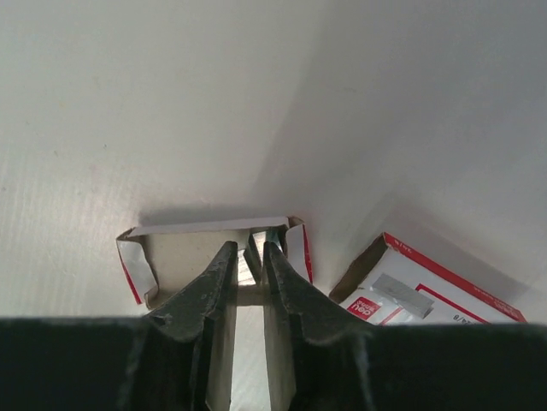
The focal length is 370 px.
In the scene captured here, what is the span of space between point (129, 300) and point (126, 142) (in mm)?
76

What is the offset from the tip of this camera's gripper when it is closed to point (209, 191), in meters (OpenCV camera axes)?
(-0.016, -0.023, 0.001)

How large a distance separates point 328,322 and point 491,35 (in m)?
0.12

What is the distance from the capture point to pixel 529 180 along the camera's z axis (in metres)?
0.14

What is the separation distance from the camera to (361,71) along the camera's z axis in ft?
0.43

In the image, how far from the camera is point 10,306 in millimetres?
177

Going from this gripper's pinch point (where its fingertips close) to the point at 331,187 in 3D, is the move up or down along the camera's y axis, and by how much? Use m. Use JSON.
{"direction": "up", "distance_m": 0.024}

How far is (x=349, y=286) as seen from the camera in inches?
5.84

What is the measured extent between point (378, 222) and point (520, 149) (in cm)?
5.7

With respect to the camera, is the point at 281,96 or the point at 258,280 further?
the point at 258,280

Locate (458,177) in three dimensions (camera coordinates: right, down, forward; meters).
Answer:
(0.070, -0.011, 0.143)

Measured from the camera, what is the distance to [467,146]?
139mm

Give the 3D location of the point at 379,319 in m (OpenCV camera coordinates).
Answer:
(0.042, 0.046, 0.150)

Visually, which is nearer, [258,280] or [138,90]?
[138,90]

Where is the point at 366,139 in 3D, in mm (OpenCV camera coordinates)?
(35, -25, 140)

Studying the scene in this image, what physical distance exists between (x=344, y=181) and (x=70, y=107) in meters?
0.11

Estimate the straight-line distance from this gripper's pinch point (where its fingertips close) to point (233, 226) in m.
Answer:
0.01

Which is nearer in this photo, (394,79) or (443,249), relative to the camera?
(394,79)

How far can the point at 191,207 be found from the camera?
153 millimetres

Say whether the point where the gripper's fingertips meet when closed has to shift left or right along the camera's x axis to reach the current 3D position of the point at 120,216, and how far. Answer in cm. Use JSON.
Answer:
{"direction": "left", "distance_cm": 5.7}

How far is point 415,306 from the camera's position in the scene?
0.15 meters

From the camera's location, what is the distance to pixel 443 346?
0.03 m

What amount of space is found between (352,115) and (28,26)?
12.6cm

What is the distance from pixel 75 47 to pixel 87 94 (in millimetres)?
17

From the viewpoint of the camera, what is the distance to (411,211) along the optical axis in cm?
14.9
